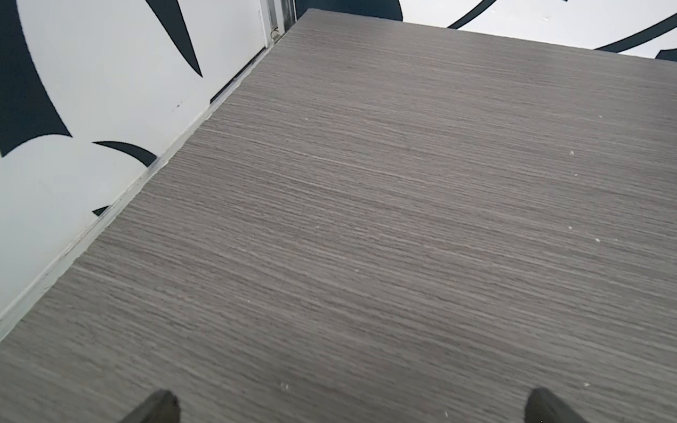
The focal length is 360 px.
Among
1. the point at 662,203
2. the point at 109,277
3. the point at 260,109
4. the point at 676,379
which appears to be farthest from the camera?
the point at 260,109

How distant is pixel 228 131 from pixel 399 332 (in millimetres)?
200

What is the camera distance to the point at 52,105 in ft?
0.785

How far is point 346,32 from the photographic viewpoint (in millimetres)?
403

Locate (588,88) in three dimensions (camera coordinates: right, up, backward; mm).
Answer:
(226, 104, -327)

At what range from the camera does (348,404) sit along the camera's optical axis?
155mm

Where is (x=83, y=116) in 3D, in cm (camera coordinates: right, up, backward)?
(-18.6, 6.4, -26.1)

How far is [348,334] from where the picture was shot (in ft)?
0.575

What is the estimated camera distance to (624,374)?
0.161 m

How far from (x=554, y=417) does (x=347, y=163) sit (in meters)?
0.199

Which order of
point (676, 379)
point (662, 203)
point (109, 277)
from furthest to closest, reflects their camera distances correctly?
point (662, 203) → point (109, 277) → point (676, 379)

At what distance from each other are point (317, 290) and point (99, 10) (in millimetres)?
242

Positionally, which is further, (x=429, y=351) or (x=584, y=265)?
(x=584, y=265)

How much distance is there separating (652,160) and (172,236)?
333mm

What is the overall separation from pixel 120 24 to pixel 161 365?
24.0 centimetres

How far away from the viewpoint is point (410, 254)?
206 mm

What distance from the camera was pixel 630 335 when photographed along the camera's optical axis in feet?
0.569

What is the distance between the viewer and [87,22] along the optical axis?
248 millimetres

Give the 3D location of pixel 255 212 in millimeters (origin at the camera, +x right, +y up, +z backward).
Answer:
(-54, -1, -231)

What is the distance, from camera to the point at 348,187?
24.4cm

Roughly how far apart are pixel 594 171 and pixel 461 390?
0.604ft

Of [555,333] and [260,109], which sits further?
[260,109]

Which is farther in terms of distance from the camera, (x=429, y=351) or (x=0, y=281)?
(x=0, y=281)
